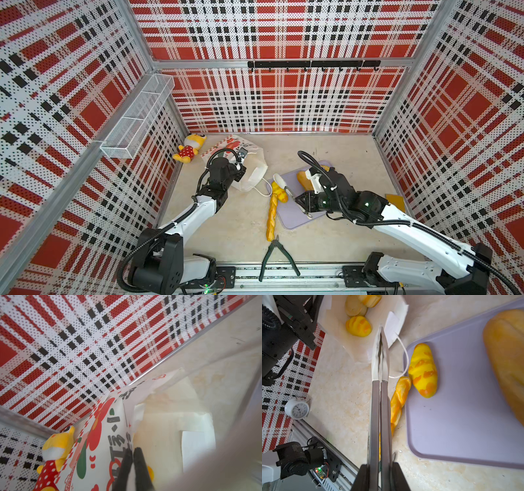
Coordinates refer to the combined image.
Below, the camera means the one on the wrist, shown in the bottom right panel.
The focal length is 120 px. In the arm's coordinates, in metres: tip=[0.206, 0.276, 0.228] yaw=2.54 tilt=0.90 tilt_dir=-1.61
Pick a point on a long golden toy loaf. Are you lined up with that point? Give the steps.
Long golden toy loaf: at (523, 371)
Spot straight below the gripper: (431, 449)
Error right in the picture ≈ 0.144 m
Error up in the picture ≈ 0.107 m
Picture right, in the arm's axes = (cos(yaw), sin(yaw)) = (cos(2.54), sin(2.54)) = (-0.824, 0.566)
Picture up, in the arm's axes = (-sin(yaw), cos(yaw)) = (-0.566, -0.824)
Move = error right · picture right + error up · picture up = 0.144 · (-0.824, 0.566) + 0.107 · (-0.566, -0.824) = (-0.179, -0.007) m
Target = tip + move = (0.206, 0.276) + (-0.179, -0.007) = (0.027, 0.269) m
Distance to move = √((-0.179)² + (-0.007)²) = 0.179 m
Lined up (within 0.02 m)? 0.179 ≥ 0.02, so no
